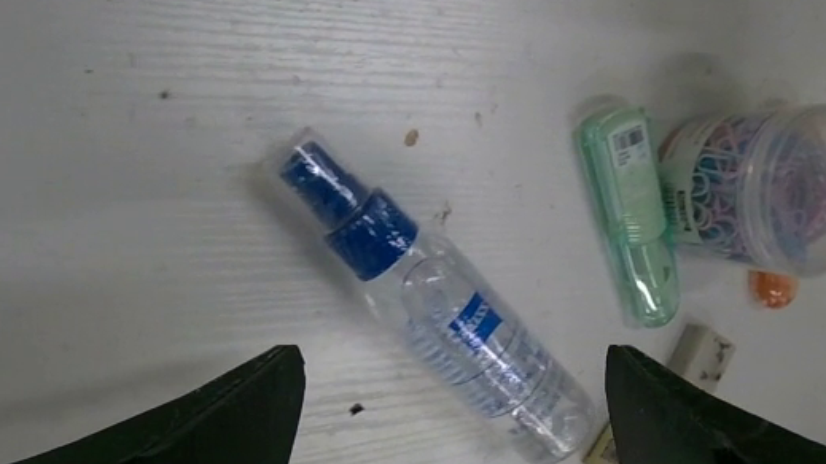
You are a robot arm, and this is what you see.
will need to grip the pale green oblong case, how wide is it
Answer:
2.4 cm.
How far is the pale green oblong case from me, looking through this camera?
(a) 22.5 cm
(b) 11.2 cm
(c) 5.6 cm
Answer:
a
Check the length of the pale green oblong case.
(a) 18.2 cm
(b) 1.9 cm
(c) 8.5 cm
(d) 4.0 cm
Answer:
c
